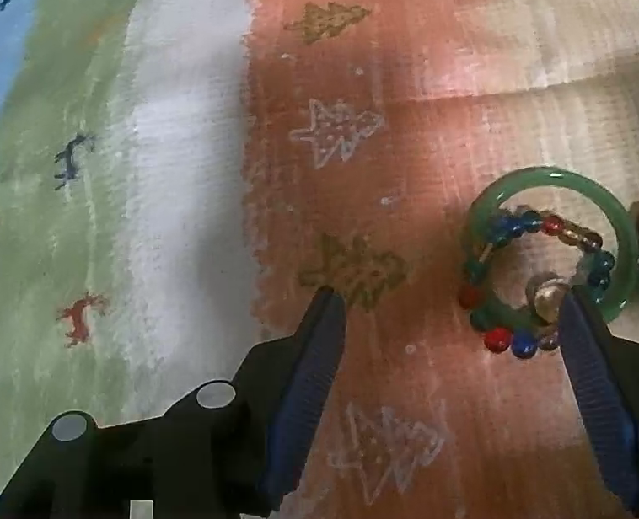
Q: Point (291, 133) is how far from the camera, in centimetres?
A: 22.8cm.
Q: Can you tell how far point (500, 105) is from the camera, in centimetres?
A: 21.1cm.
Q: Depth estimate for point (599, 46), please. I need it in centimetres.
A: 20.4cm.
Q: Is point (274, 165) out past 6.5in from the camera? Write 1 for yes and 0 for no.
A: 1
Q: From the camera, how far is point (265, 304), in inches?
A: 8.3in.
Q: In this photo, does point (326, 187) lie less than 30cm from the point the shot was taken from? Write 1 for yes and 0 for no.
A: 1
